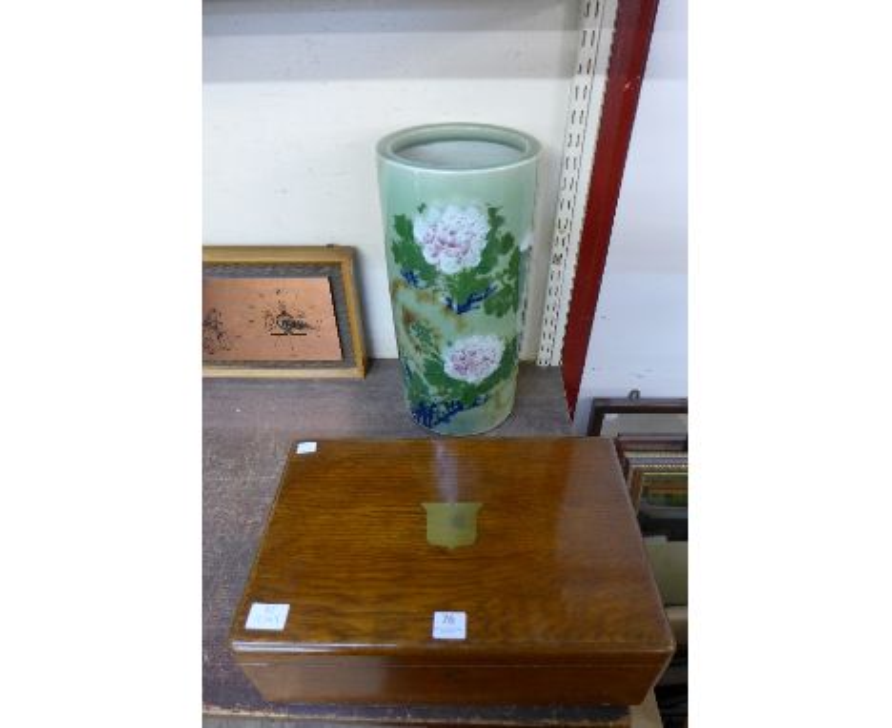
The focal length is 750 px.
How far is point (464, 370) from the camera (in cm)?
116.6
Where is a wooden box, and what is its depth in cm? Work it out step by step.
Pixel: (452, 576)
Endpoints: (250, 580), (650, 576)
Apparent span = sqrt((650 - 250)**2 + (580 - 576)**2) = 400 px
Real span ~ 49.1 cm
Distance = focal length * real span / apparent span = 750 * 49.1 / 400 = 92.1 cm
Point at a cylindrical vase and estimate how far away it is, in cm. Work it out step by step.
Pixel: (458, 265)
Endpoints: (458, 124), (458, 433)
Apparent span = 433 - 124 = 309 px
Real span ~ 45.0 cm
Distance = focal length * real span / apparent span = 750 * 45.0 / 309 = 109.2 cm
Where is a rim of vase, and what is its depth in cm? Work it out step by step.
Pixel: (458, 134)
Endpoints: (378, 145), (540, 145)
Apparent span = 540 - 378 = 162 px
Real span ~ 24.0 cm
Distance = focal length * real span / apparent span = 750 * 24.0 / 162 = 111.1 cm
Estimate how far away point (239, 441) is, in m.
1.290
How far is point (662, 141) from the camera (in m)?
1.250
